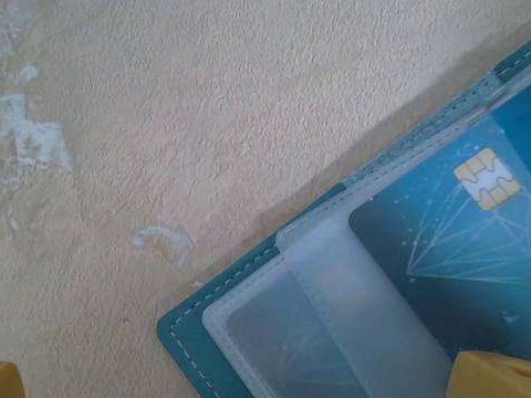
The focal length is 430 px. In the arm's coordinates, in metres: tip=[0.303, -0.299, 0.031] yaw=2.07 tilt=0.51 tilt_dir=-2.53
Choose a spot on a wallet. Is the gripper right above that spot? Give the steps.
Wallet: at (319, 347)
Where the gripper would land: (233, 363)
Error right in the picture: about 0.019 m
Error up in the picture: about 0.004 m
Picture right, in the arm's axes = (cos(yaw), sin(yaw)) = (cos(2.07), sin(2.07)) = (-0.479, 0.878)
Picture up, in the arm's axes = (-sin(yaw), cos(yaw)) = (-0.878, -0.479)
Move = error right * picture right + error up * picture up = 0.019 * (-0.479, 0.878) + 0.004 * (-0.878, -0.479) = (-0.013, 0.015) m
Target = tip + move = (0.303, -0.299) + (-0.013, 0.015) = (0.290, -0.284) m
Length of the move = sqrt((-0.013)^2 + 0.015^2) = 0.01985 m
Lined up (within 0.02 m)? 0.01985 < 0.02, so yes
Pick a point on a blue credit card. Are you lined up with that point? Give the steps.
Blue credit card: at (477, 236)
Where the gripper would land: (233, 363)
Error right in the picture: about 0.054 m
Error up in the picture: about 0.030 m
Picture right, in the arm's axes = (cos(yaw), sin(yaw)) = (cos(2.07), sin(2.07)) = (-0.479, 0.878)
Picture up, in the arm's axes = (-sin(yaw), cos(yaw)) = (-0.878, -0.479)
Move = error right * picture right + error up * picture up = 0.054 * (-0.479, 0.878) + 0.030 * (-0.878, -0.479) = (-0.052, 0.033) m
Target = tip + move = (0.303, -0.299) + (-0.052, 0.033) = (0.251, -0.266) m
Length of the move = sqrt((-0.052)^2 + 0.033^2) = 0.062 m
Lined up (within 0.02 m)? 0.062 >= 0.02, so no
